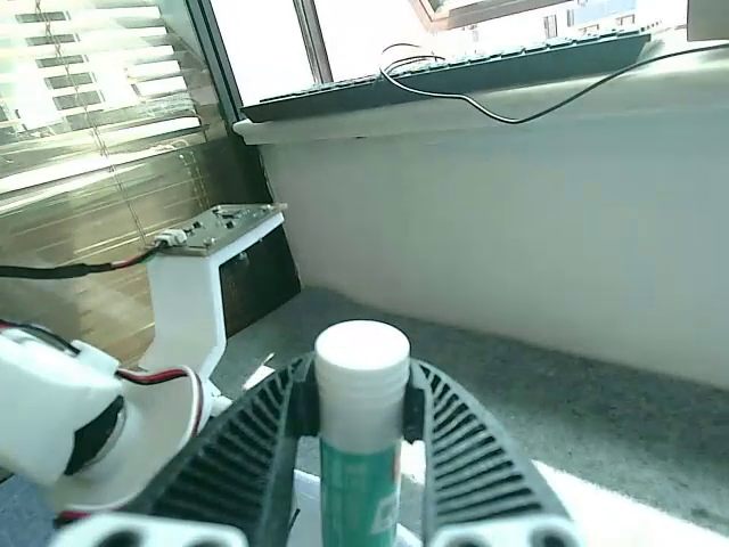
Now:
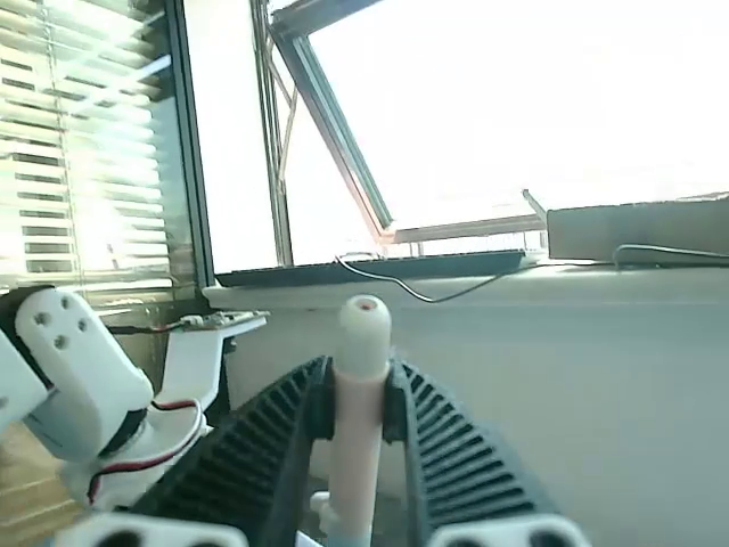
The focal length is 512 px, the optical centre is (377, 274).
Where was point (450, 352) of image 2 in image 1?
[537, 181]
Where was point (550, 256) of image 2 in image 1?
[689, 39]
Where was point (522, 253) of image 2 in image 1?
[646, 36]
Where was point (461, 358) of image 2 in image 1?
[552, 187]
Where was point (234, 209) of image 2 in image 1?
[249, 14]
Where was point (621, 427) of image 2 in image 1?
out of view
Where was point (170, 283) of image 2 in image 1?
[197, 122]
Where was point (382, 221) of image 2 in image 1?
[433, 2]
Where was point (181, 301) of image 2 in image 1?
[214, 141]
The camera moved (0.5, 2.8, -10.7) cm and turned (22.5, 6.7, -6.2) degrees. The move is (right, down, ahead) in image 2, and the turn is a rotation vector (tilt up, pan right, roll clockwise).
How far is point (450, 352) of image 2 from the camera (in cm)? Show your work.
Same point in image 1: (537, 181)
Lens distortion: small
Without the rotation = (537, 181) rotated by (-22.5, -6.7, 6.2) degrees = (472, 399)
Parallax in y = 399 - 352 = 47 px
Pixels from centre = 399 - 274 = 125 px
Depth = (focal length * move down - pixels from centre * move ahead) / parallax = (512 * 2.8 - 125 * (-10.7)) / 47 = (1433.6 - (-1337.5)) / 47 = 2771.1 / 47 = 59.0 cm
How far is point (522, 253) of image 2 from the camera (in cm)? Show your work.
Same point in image 1: (646, 36)
Lens distortion: small
Without the rotation = (646, 36) rotated by (-22.5, -6.7, 6.2) degrees = (566, 281)
Parallax in x = 566 - 522 = 44 px
Pixels from centre = 566 - 377 = 189 px
Depth = (focal length * move right - pixels from centre * move ahead) / parallax = (512 * 0.5 - 189 * (-10.7)) / 44 = (256 - (-2022.3)) / 44 = 2278.3 / 44 = 51.8 cm
